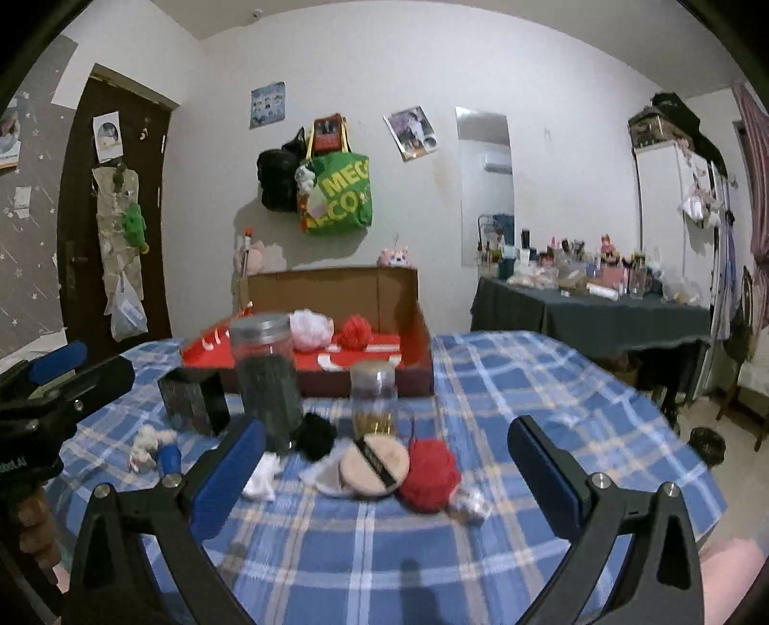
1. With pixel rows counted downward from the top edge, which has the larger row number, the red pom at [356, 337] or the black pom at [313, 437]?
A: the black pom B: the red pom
A
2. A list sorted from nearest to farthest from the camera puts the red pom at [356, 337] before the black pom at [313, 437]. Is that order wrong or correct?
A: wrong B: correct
A
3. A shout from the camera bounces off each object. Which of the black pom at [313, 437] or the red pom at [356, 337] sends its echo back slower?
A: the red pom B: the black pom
A
